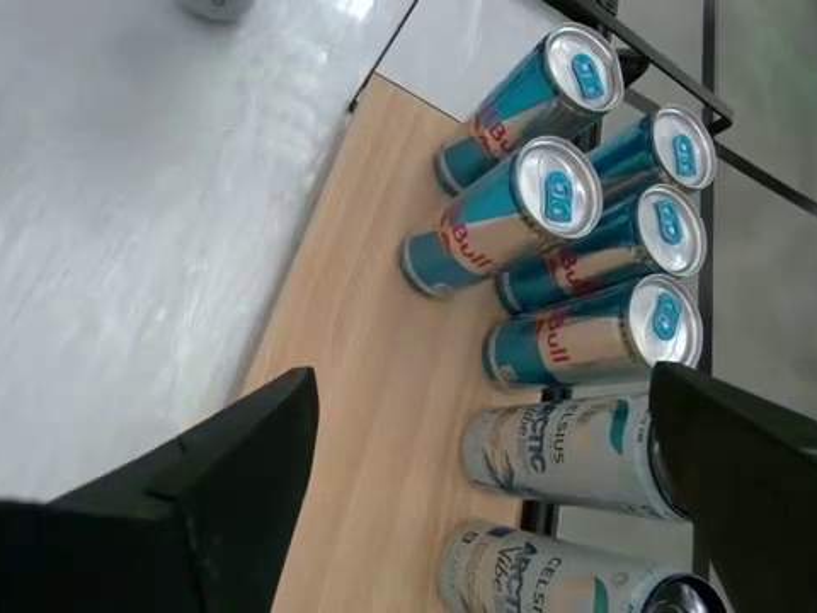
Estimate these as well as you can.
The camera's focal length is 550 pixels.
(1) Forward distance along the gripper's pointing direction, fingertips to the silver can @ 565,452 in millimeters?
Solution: ~133 millimetres
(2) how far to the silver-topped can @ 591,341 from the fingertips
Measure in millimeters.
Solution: ~198 millimetres
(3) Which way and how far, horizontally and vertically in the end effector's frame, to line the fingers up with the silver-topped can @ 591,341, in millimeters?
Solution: 77 millimetres to the right, 64 millimetres down
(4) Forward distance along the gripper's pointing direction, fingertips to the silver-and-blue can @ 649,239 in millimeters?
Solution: ~189 millimetres
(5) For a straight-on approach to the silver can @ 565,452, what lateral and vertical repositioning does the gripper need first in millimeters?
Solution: 58 millimetres to the right, 106 millimetres down
